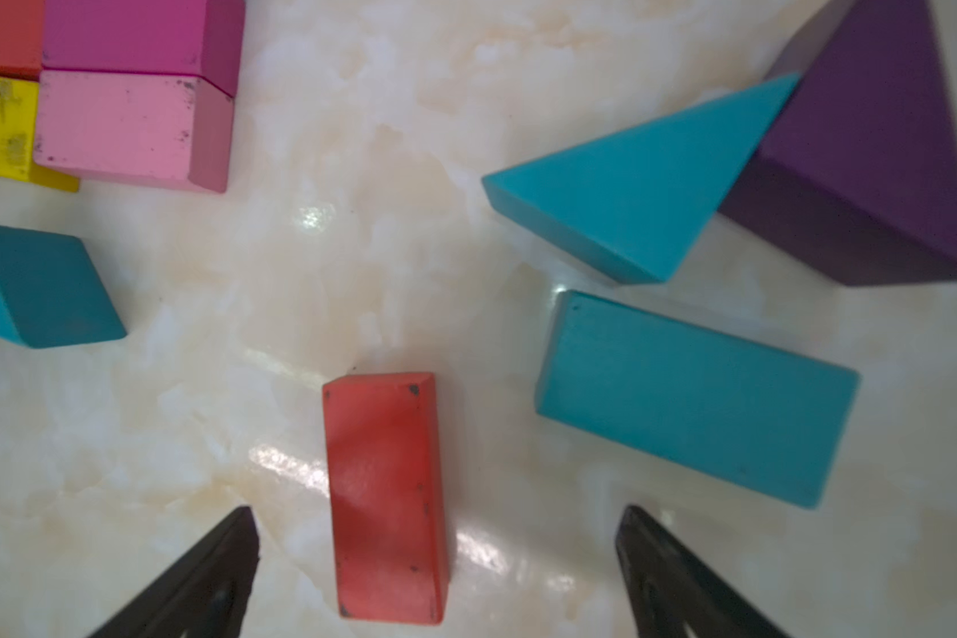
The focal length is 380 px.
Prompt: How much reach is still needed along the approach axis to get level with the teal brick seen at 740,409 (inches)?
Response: Estimated 0.2 in.

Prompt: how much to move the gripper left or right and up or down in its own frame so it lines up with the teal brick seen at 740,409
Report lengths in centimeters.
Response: Go 6.7 cm to the right and 3.2 cm up.

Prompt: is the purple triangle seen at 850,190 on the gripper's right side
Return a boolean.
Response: true

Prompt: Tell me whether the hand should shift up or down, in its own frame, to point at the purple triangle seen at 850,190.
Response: You'd move up.

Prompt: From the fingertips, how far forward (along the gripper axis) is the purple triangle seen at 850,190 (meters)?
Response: 0.009 m from the fingertips.

